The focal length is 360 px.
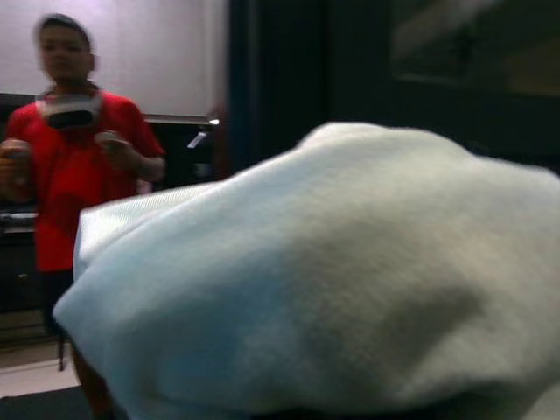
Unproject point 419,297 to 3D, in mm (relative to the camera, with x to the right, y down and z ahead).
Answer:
(22, 15, 57)

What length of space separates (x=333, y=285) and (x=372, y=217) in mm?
13

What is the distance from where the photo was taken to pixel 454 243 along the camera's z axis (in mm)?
60

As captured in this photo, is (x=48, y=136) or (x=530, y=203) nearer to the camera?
(x=530, y=203)

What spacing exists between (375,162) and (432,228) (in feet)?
0.05

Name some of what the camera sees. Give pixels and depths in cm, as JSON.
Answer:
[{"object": "red shirt", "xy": [65, 166], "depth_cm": 99.8}]

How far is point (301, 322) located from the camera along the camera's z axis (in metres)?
0.06

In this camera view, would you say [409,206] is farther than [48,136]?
No

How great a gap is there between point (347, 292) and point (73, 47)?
1.19 m

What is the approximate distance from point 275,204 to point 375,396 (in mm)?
39

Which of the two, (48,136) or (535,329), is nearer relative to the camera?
(535,329)

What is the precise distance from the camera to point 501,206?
0.06 m

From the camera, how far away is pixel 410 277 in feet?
0.19

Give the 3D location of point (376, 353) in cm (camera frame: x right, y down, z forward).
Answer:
(1.6, 2.5, 6.1)

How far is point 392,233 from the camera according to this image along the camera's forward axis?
0.197 feet

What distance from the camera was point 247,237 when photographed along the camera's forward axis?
0.07 meters

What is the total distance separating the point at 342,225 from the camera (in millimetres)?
61

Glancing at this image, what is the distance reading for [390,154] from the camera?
0.211 ft
